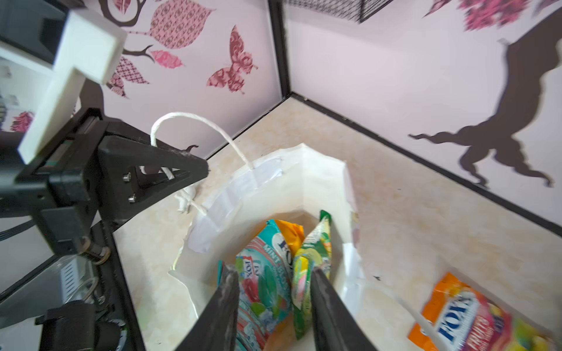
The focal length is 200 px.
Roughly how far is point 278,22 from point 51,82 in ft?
2.14

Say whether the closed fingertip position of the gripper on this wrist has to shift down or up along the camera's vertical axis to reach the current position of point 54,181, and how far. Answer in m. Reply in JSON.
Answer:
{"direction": "up", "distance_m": 0.044}

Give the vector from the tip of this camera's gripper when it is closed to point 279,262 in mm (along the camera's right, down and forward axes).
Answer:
(8, 82, 203)

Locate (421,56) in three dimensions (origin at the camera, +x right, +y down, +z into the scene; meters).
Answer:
(0.314, -0.221, 0.416)

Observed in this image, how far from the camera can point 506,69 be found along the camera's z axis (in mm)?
339

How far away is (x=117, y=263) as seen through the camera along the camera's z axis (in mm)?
495

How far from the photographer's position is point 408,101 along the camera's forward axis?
48.6cm

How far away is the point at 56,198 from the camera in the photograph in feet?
0.39

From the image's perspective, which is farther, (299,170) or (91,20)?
(299,170)

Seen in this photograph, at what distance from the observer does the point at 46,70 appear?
0.11 m

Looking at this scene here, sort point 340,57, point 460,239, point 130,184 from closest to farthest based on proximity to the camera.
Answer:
point 130,184 → point 460,239 → point 340,57

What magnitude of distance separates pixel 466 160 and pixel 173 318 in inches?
28.65

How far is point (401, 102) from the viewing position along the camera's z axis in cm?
49.9

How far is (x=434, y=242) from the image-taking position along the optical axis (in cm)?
39.9

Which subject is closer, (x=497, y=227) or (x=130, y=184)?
(x=130, y=184)

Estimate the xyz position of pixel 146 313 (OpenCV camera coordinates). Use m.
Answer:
(-0.271, 0.287, 0.418)

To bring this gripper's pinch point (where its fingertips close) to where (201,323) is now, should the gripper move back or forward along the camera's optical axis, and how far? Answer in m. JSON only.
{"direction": "back", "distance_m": 0.030}

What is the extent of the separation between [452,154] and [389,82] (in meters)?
0.22

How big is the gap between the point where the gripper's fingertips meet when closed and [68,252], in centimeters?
15.0

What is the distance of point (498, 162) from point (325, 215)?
15.93 inches

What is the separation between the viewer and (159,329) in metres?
0.40

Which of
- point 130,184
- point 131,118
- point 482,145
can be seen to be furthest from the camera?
point 131,118

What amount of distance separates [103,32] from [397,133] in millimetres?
623

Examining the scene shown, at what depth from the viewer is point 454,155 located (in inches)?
18.61

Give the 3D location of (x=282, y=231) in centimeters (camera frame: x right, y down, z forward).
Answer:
(1.6, 10.2, 34.3)

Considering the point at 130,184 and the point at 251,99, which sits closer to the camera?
the point at 130,184

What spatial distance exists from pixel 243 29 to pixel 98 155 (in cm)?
57.9
